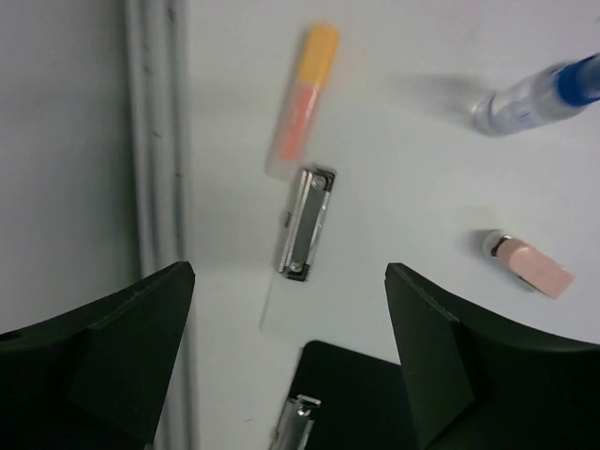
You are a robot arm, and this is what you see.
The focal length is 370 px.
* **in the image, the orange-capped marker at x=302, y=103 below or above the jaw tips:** Above.
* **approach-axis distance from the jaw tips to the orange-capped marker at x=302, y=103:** 0.17 m.
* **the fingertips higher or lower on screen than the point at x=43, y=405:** Higher.
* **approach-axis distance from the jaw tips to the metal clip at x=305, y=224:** 0.11 m.
